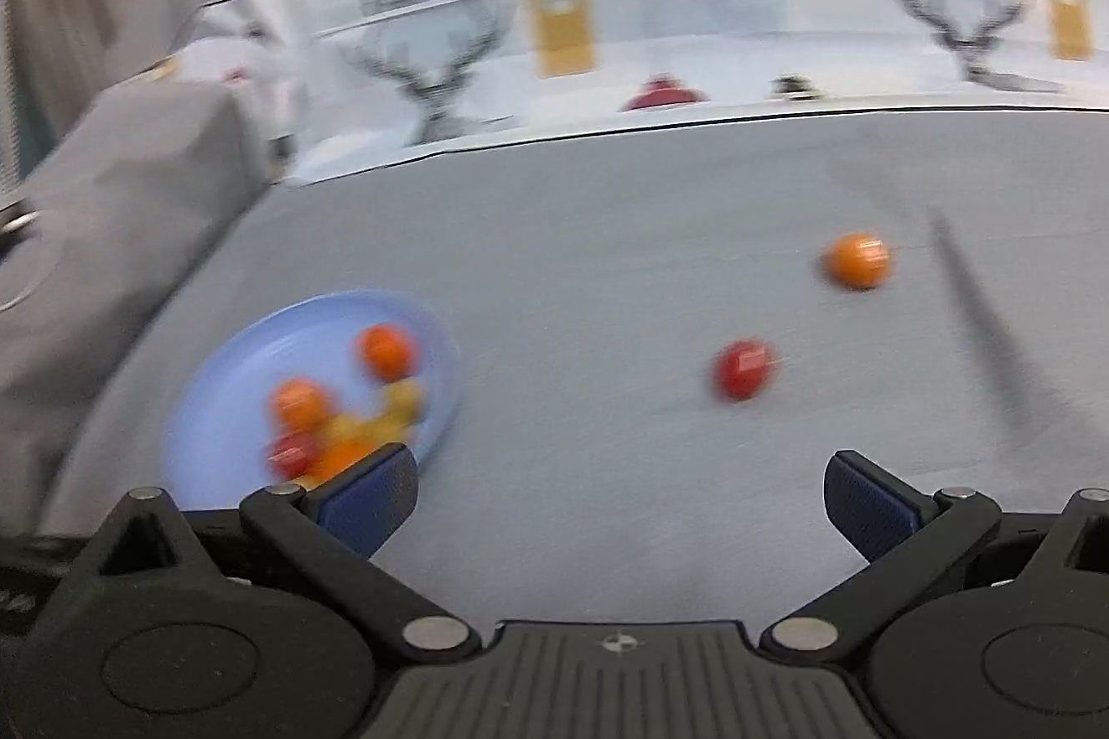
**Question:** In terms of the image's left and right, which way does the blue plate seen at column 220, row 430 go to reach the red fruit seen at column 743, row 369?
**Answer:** right

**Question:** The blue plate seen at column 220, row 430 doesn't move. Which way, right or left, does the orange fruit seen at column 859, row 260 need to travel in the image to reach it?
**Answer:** left

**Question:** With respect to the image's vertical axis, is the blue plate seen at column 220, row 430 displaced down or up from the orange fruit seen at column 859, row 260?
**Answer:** down

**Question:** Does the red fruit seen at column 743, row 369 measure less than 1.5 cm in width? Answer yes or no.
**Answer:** no

